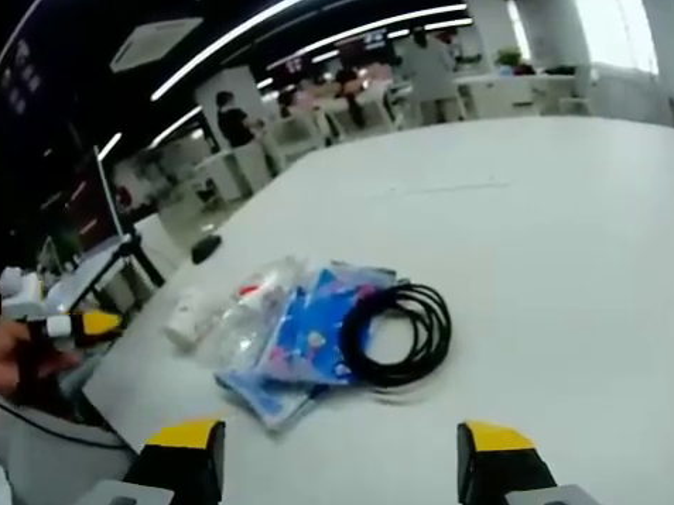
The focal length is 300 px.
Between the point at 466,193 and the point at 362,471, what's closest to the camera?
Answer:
point at 362,471
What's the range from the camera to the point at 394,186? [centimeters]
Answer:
60.7
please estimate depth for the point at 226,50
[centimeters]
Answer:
389.0
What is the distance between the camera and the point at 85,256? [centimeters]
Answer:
68.6
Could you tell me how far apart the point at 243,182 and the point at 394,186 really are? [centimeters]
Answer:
355.3
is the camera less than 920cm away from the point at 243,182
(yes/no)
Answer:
Yes.
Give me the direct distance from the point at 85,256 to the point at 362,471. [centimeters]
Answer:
96.2
